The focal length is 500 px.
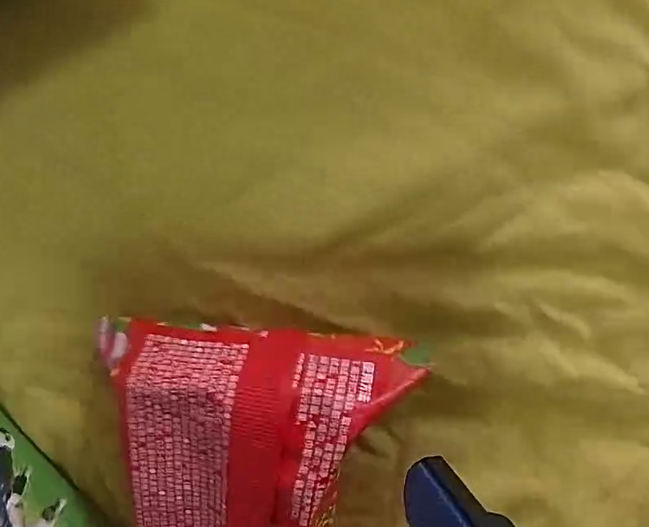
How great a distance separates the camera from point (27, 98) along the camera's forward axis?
0.099 meters

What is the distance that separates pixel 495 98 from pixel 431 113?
0.015m

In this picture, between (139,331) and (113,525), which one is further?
(113,525)

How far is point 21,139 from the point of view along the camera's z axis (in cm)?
10.2

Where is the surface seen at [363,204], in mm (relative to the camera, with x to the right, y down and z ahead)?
(9, -13, 107)

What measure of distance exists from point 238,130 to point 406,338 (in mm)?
60

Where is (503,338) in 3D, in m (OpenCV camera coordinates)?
(0.044, 0.017, 0.114)

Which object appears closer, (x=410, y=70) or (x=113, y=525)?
(x=410, y=70)

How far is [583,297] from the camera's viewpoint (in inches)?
4.35

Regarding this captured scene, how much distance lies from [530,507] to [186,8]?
0.516ft

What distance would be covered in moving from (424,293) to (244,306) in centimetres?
4.2

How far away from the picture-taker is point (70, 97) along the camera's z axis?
100 millimetres

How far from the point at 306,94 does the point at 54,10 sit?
0.206 ft

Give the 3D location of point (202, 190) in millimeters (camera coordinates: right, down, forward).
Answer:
(-26, -16, 107)

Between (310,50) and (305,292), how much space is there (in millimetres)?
53

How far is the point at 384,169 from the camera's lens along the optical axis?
10.5cm

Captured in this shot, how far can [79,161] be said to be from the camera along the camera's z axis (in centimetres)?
10.4

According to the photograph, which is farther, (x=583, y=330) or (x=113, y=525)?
(x=113, y=525)

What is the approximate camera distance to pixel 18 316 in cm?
11.4

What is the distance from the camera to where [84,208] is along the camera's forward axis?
0.107m

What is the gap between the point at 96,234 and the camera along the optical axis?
0.109 m
